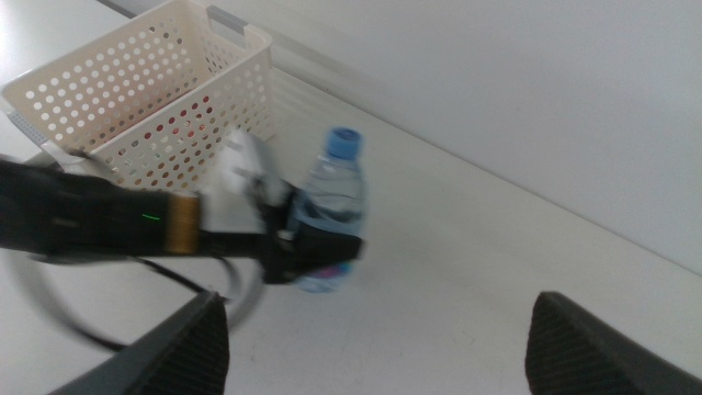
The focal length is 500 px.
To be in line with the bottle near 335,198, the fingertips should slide 21mm left.
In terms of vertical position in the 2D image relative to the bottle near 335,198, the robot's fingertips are further down.
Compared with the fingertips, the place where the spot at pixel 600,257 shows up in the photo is higher.
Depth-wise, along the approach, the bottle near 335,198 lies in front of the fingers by 280mm.
